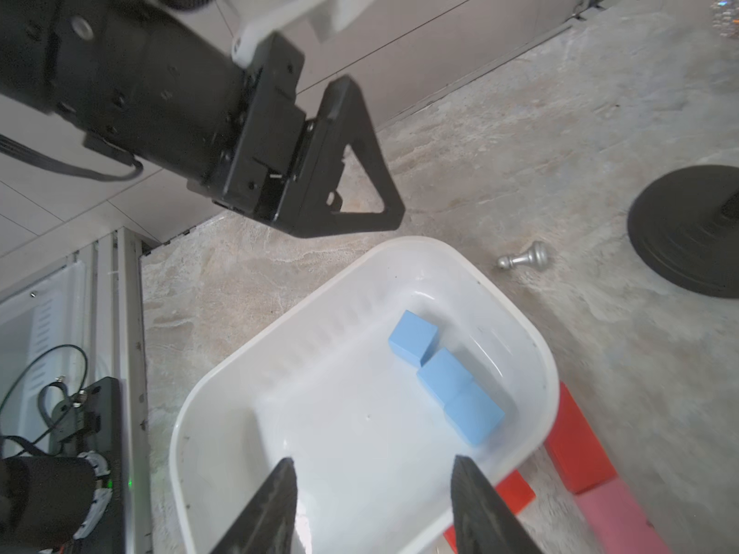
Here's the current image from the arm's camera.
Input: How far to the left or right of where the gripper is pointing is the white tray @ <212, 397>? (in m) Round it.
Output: Left 0.13 metres.
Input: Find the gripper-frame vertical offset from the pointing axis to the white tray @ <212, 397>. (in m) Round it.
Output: Down 0.09 metres.
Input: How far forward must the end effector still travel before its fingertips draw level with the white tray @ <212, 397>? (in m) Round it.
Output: Roughly 0.12 metres.
